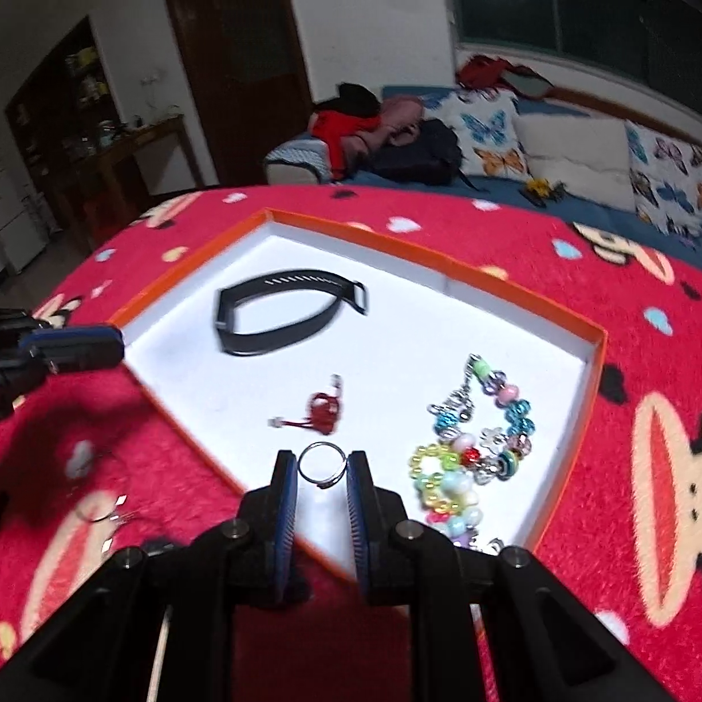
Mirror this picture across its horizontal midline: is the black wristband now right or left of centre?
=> Left.
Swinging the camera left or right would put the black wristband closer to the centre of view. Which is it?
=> Left.
